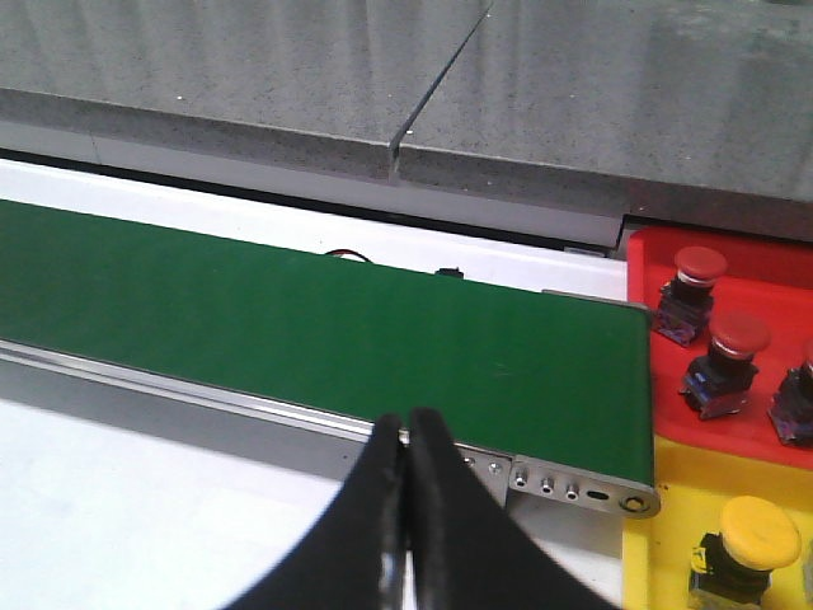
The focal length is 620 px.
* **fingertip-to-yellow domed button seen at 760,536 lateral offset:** Right by 173 millimeters.
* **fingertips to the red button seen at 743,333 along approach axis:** 288 millimeters.
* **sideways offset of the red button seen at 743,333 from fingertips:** Right by 223 millimeters.
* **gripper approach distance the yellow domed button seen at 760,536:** 153 millimeters.
